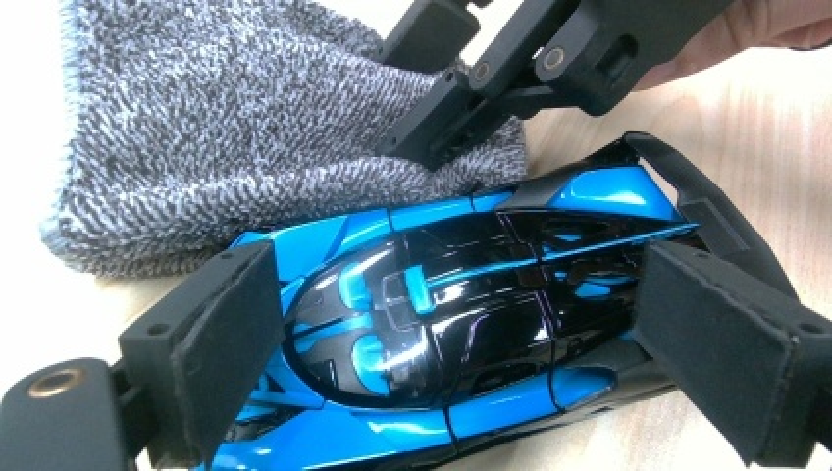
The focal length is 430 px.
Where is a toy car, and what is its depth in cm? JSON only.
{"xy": [460, 348], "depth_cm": 9.2}
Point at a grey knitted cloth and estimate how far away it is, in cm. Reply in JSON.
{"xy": [234, 103], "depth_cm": 11.9}
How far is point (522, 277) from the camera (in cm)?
9.7
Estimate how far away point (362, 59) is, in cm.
13.6
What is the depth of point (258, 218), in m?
0.117
